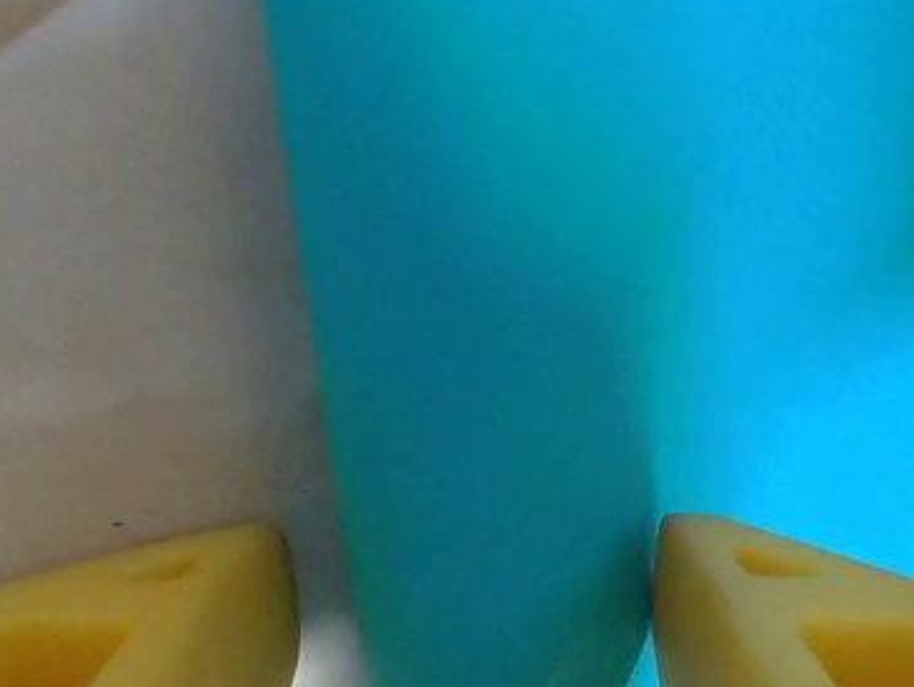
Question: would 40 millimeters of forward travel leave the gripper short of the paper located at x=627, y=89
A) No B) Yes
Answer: A

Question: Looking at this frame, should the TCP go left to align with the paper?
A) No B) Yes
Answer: A

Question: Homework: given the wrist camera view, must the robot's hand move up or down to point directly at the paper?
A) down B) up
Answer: B

